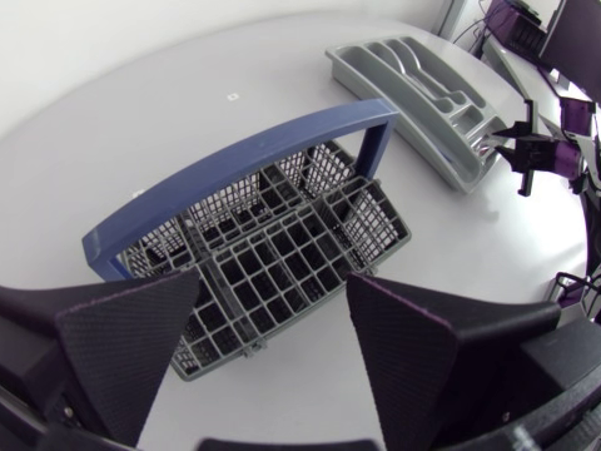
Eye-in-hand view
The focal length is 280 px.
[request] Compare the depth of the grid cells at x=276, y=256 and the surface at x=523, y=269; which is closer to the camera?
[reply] The grid cells at x=276, y=256.
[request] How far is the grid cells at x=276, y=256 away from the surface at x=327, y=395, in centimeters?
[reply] 18.4 cm.
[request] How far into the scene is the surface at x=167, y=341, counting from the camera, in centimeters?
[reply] 8.3 cm.
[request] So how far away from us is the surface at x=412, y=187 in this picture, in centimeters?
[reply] 40.9 cm.
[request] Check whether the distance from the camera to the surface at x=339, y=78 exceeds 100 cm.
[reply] No.
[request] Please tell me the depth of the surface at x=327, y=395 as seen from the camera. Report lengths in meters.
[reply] 0.275 m.
